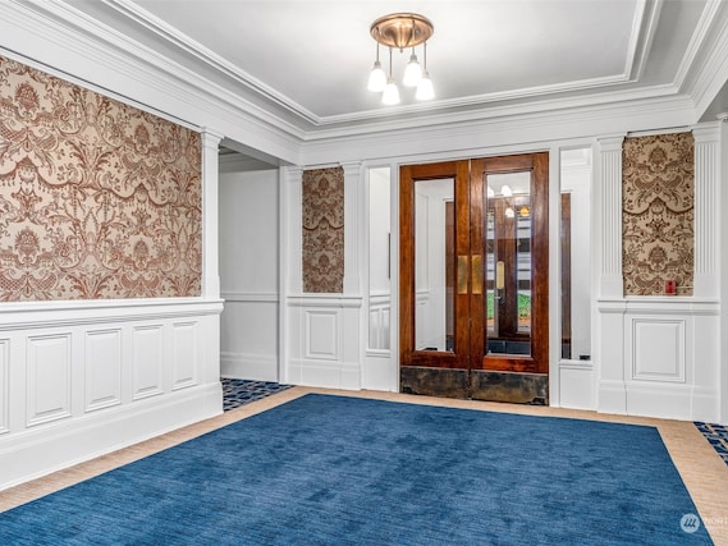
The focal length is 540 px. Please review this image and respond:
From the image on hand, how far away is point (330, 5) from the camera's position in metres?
3.29

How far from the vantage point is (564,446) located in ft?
12.2

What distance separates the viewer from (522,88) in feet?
15.4

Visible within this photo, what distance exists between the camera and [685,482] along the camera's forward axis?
121 inches

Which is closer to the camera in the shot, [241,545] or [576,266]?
[241,545]

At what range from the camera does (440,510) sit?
8.81 feet

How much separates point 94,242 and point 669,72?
4.44 metres

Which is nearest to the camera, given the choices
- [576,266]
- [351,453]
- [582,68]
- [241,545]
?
[241,545]

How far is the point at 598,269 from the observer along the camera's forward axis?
191 inches

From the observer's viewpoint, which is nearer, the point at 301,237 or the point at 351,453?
the point at 351,453

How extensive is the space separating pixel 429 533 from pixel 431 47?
10.3 ft

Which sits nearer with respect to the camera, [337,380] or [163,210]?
[163,210]

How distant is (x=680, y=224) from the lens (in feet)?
15.1

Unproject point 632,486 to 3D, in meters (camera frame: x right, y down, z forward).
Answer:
(1.50, 1.19, 3.00)

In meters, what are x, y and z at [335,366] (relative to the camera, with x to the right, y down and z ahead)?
(-0.31, 1.01, 5.86)

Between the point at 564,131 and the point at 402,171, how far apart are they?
5.33 feet

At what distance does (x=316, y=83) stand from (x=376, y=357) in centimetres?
282

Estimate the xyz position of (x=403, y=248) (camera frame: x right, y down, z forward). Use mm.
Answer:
(410, -252, 5585)

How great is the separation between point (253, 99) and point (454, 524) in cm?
381

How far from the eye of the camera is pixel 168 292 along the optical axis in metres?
4.22

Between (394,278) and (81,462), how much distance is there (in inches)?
128

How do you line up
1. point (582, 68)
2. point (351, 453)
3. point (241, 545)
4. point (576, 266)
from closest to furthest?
point (241, 545) < point (351, 453) < point (582, 68) < point (576, 266)

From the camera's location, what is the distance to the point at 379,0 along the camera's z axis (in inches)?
127
